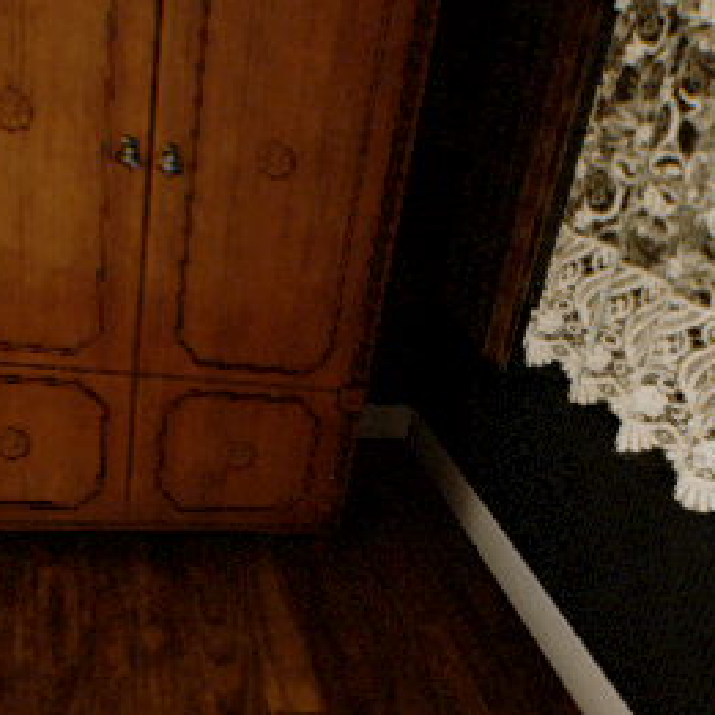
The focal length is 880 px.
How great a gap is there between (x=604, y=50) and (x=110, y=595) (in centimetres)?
240

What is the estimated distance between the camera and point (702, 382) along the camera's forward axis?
7380mm

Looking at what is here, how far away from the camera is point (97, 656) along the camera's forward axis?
2375 mm

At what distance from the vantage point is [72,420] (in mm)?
2691

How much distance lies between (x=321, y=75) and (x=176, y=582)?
1.52 m

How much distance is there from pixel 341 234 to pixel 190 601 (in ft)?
3.87

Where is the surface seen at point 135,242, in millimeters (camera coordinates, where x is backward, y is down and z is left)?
(-2555, -284, 574)

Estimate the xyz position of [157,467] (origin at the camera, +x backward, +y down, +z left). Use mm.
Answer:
(-2806, 356, 600)

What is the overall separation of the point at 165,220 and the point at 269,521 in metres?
1.02

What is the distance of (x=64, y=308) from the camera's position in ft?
8.45

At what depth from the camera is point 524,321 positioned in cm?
328

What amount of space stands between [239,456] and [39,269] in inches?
30.2

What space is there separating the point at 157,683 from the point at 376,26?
1.82m

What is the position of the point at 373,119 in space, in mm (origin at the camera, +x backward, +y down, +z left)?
(-2581, -636, -65)

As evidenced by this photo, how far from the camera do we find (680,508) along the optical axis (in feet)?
6.94

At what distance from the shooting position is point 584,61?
2610 mm

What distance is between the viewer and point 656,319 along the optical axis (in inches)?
99.2

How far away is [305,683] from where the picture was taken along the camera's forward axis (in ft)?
7.81
